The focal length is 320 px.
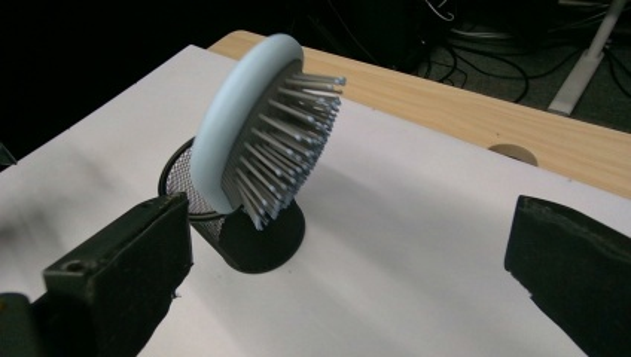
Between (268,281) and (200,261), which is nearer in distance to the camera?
(268,281)

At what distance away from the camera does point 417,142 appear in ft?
1.087

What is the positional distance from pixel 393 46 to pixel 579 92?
27.37 inches

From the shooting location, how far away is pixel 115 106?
20.39 inches

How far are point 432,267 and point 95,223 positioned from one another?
35.8 cm

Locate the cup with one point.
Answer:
(246,229)

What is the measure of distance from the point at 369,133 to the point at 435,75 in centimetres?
125.1

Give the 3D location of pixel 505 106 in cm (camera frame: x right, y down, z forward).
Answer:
(21.5, -8.1, 36.3)

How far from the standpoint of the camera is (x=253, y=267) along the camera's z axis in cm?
27.8

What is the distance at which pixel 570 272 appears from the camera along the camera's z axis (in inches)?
2.73

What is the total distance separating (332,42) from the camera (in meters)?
1.399

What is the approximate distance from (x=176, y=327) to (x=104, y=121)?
0.375 metres

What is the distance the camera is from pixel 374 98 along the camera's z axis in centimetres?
42.1

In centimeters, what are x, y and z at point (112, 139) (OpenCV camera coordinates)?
(-29.1, -5.6, 46.2)

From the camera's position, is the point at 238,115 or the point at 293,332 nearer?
the point at 238,115

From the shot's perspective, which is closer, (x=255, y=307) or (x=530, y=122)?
(x=255, y=307)

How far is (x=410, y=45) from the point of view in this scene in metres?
1.375

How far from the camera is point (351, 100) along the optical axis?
42.9 cm
